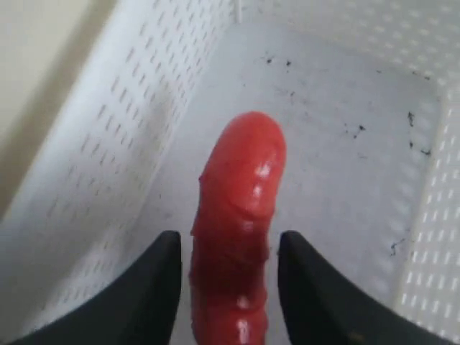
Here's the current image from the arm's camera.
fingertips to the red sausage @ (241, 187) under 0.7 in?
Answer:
No
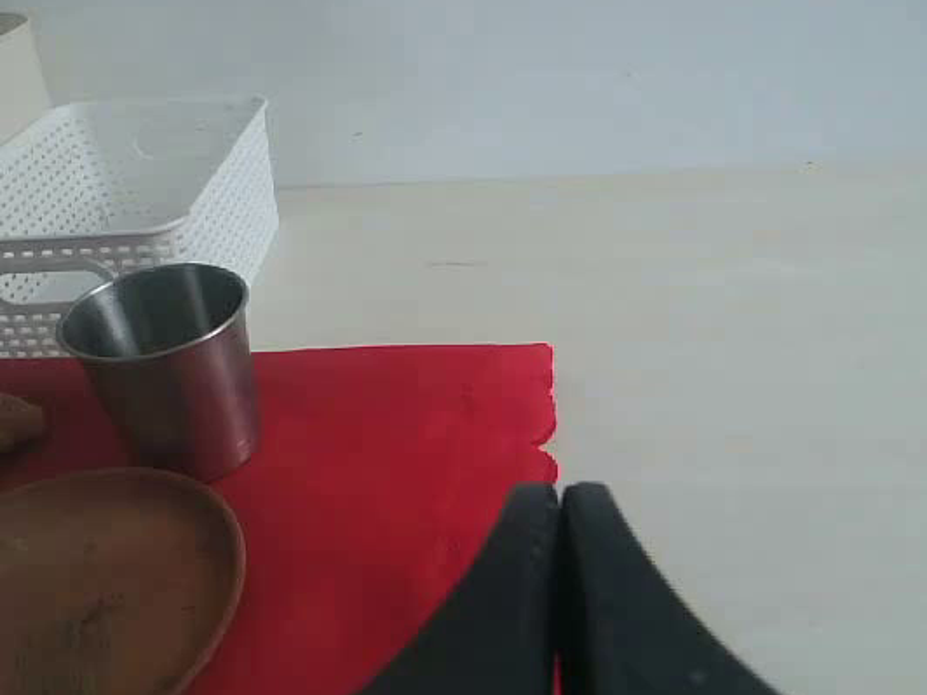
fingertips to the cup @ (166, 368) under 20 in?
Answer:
Yes
